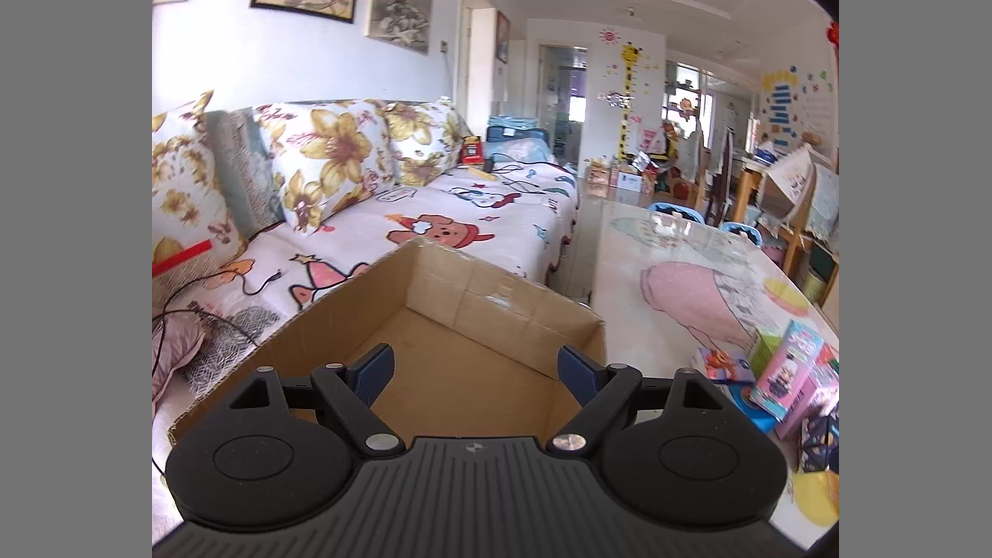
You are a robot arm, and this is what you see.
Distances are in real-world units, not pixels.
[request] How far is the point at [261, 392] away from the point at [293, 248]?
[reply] 2.1 ft
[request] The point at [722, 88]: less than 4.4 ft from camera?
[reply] Nope
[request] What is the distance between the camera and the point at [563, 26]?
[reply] 9.7 ft
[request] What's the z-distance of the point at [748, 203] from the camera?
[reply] 4.8 ft
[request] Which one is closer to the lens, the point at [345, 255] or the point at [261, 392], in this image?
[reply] The point at [261, 392]
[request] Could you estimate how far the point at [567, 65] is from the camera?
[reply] 12.0 ft
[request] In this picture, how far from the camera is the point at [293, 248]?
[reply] 2.0 ft
